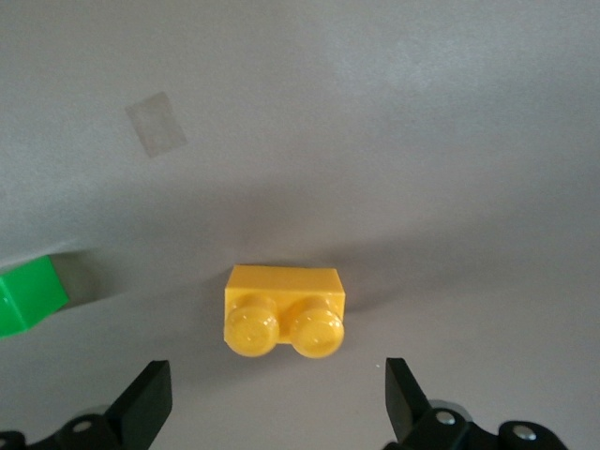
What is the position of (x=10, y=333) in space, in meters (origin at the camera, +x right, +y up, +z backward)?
(-0.144, -0.051, -0.178)

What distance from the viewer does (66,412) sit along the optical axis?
232 mm

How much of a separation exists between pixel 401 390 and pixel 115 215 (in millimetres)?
176

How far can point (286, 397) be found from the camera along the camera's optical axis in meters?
0.241

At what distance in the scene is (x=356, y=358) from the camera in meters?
0.238

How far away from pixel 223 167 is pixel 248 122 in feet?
0.094

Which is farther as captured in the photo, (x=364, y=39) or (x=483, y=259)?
(x=483, y=259)

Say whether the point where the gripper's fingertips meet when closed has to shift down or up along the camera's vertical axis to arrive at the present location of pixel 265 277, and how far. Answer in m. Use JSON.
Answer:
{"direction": "up", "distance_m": 0.035}

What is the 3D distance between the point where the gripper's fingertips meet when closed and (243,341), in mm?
21

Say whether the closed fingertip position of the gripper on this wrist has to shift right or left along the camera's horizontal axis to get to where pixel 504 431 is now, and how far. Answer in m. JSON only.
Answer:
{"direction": "right", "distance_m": 0.065}

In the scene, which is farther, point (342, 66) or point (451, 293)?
point (451, 293)

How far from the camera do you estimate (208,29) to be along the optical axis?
188 mm

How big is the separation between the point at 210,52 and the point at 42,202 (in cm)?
12.6

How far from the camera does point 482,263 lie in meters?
0.229

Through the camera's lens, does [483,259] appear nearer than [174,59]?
No

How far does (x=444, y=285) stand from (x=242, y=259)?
128 millimetres

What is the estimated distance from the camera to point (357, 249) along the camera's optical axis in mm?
221

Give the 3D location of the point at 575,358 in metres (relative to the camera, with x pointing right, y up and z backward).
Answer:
(0.188, -0.089, -0.248)

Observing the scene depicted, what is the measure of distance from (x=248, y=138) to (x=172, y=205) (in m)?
0.058

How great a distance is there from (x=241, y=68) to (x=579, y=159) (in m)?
0.206

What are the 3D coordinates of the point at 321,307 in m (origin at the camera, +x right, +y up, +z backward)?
(0.009, -0.039, -0.181)

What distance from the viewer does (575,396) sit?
0.255 m

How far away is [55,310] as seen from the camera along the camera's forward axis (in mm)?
217

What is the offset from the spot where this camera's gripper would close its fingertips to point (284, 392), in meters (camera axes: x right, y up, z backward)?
(-0.002, -0.046, -0.075)

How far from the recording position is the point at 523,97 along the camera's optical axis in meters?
0.207
